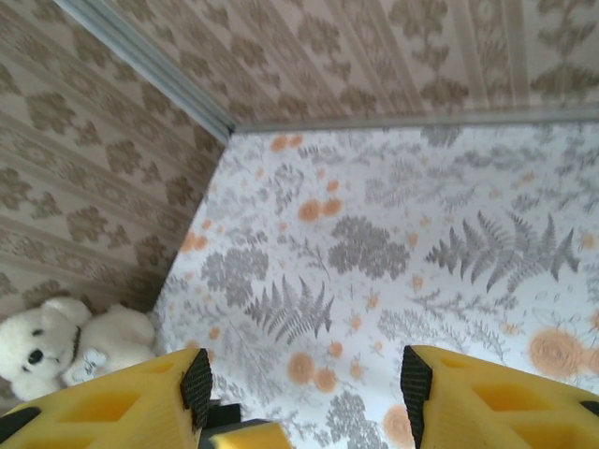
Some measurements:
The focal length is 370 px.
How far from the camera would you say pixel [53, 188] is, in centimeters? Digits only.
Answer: 60.5
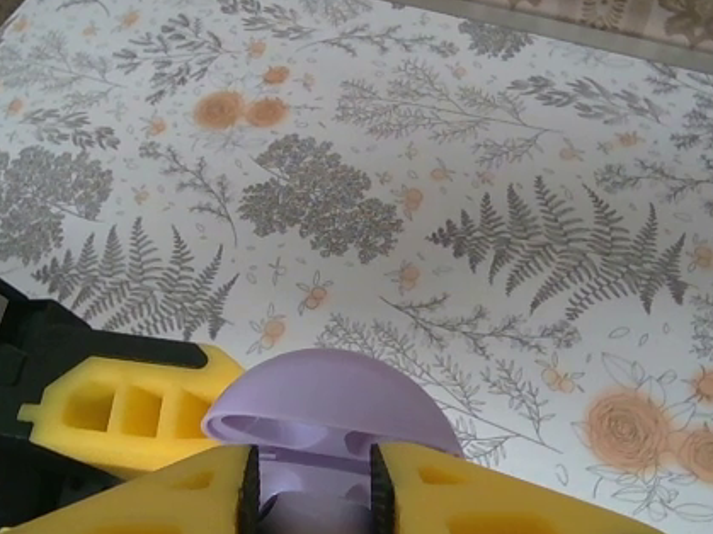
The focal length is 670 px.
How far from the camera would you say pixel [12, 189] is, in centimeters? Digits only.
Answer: 51.6
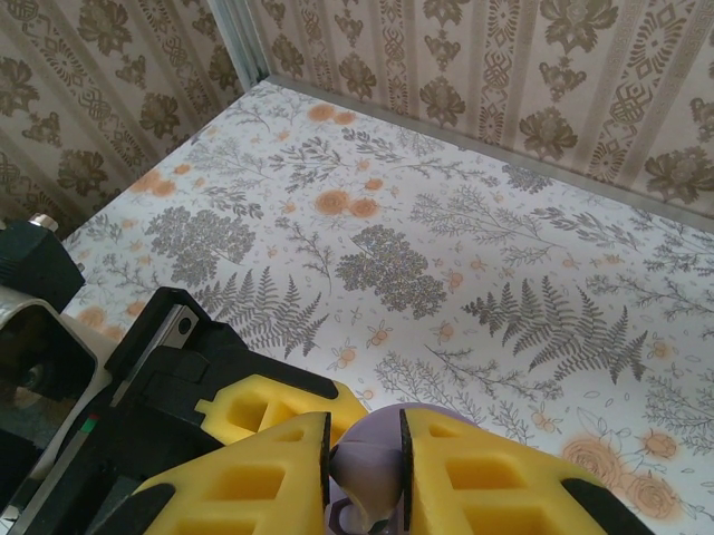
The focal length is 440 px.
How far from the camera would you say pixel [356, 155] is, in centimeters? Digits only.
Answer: 56.6
